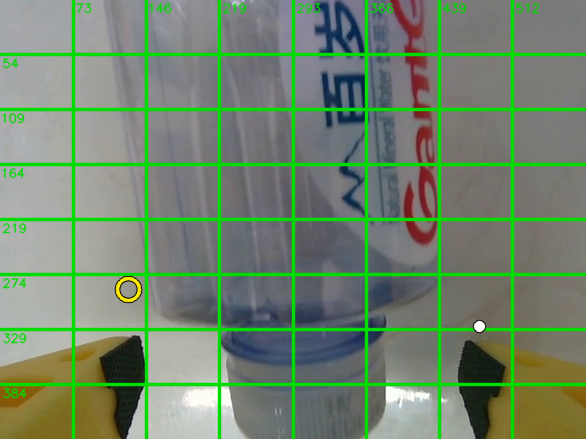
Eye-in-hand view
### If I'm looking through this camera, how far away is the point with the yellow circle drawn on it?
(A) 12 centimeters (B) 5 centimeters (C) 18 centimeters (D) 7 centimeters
A

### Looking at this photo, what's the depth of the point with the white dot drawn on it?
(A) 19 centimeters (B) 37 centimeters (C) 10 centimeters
C

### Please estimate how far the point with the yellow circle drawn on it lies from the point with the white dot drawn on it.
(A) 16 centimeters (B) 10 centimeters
B

